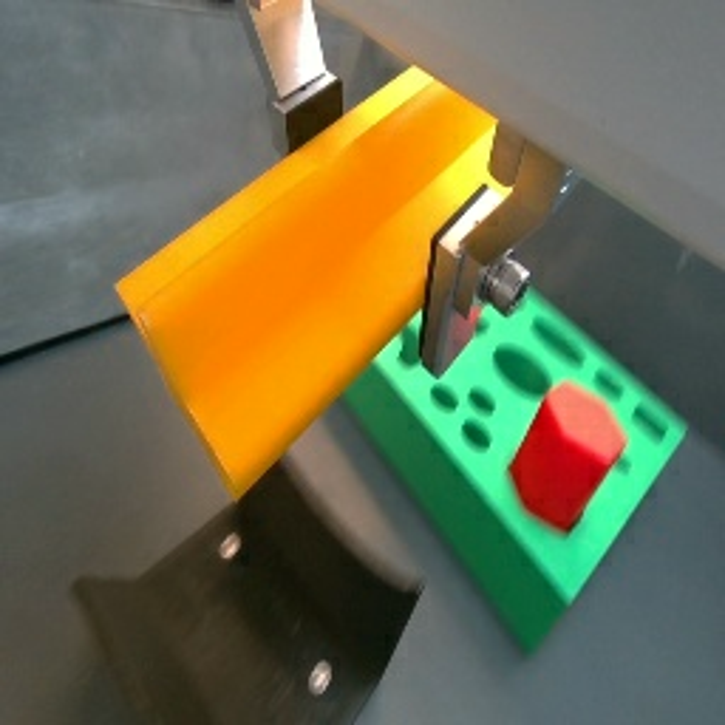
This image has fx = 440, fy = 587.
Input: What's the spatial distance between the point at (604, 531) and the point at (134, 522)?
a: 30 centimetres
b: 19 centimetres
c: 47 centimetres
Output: a
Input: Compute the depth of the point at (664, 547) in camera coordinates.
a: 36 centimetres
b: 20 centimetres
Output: a
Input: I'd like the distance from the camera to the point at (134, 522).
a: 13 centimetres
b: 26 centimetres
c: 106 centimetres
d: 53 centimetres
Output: b
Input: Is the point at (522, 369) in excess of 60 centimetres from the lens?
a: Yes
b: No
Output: b
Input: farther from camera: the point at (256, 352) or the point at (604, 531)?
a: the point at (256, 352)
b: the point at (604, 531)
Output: b
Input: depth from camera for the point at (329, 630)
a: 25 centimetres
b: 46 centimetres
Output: a
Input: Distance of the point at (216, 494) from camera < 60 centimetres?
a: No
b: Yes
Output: b
